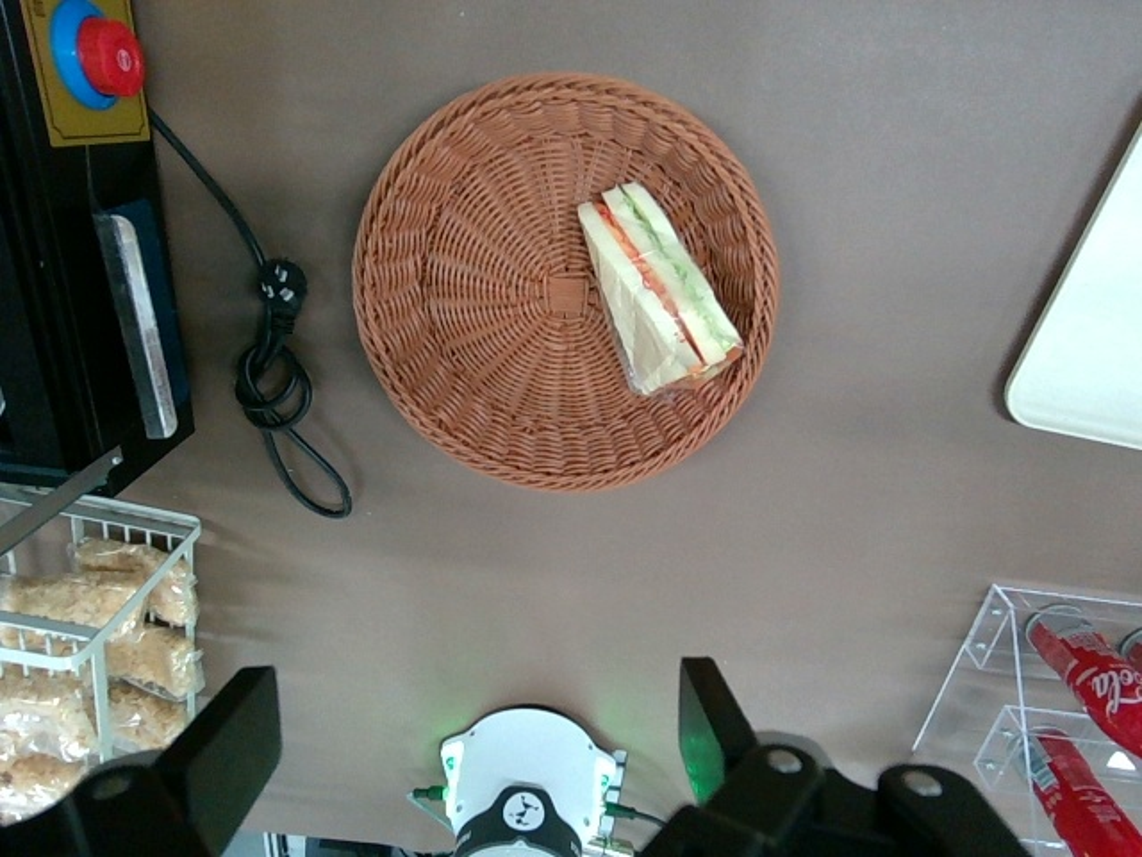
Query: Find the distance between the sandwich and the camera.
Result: about 43.6 centimeters
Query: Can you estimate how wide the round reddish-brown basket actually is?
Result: about 29.2 centimeters
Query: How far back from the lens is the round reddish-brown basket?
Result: about 51.6 centimeters
